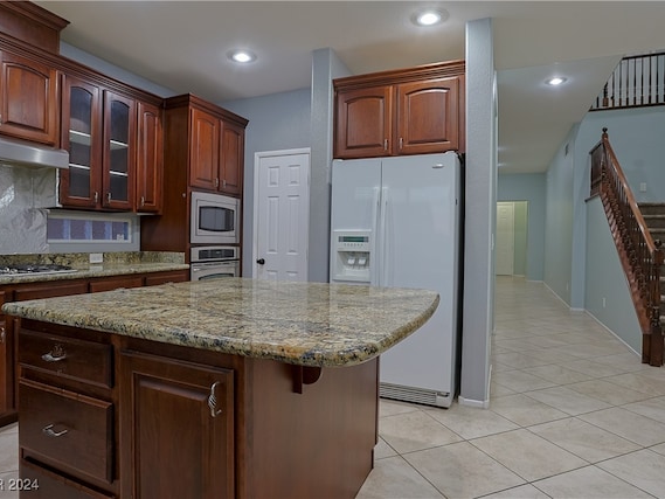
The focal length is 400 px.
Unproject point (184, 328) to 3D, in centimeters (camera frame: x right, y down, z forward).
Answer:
(-37, 20, 101)

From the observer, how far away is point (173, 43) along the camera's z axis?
3292 mm

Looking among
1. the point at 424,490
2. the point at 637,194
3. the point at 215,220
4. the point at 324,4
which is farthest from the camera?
the point at 637,194

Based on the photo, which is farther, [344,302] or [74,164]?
[74,164]

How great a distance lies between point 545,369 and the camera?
3497 millimetres

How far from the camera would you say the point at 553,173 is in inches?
340

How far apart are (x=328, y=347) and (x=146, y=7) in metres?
2.94

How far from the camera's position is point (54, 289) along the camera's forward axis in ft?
8.49

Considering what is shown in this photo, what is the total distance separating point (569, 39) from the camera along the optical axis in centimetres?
303

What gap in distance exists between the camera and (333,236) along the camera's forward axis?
123 inches

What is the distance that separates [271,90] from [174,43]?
3.83 feet

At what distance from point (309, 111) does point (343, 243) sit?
179 cm

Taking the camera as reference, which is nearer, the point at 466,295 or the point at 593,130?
the point at 466,295

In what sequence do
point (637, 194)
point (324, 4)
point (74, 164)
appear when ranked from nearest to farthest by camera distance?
point (324, 4) → point (74, 164) → point (637, 194)

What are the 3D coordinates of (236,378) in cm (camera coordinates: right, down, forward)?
(-23, 31, 97)

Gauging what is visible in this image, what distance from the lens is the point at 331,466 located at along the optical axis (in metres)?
1.47

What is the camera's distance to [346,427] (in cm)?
159

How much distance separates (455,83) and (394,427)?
235 cm

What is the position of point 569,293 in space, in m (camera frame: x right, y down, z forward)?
(3.90, 0.73, 6.49)

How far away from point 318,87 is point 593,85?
3532 mm

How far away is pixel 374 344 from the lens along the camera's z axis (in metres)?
0.89

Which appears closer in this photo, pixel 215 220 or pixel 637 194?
pixel 215 220

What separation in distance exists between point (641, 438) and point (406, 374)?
4.57 feet
